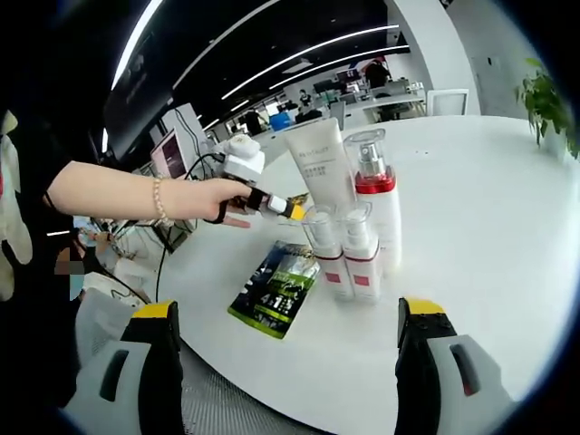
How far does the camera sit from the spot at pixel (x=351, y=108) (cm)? 213.3 centimeters
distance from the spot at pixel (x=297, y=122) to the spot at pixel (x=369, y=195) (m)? 2.804 meters
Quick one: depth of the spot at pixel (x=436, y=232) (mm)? 216 millimeters
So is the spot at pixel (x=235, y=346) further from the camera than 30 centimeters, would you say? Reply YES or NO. NO
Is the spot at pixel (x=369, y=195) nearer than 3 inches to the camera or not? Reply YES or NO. NO
